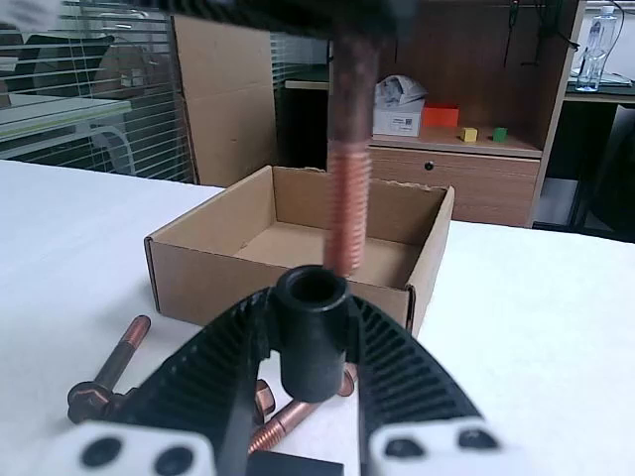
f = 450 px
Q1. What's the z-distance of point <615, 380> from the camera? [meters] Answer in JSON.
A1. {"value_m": 0.236}

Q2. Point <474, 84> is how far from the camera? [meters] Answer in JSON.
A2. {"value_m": 1.343}

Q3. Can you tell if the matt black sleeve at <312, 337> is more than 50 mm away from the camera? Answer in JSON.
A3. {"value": true}

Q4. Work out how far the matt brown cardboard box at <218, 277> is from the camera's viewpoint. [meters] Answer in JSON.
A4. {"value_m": 0.244}

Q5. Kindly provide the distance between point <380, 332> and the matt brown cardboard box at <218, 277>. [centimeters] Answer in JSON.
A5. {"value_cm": 15.0}

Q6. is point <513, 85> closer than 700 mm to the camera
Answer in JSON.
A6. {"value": false}

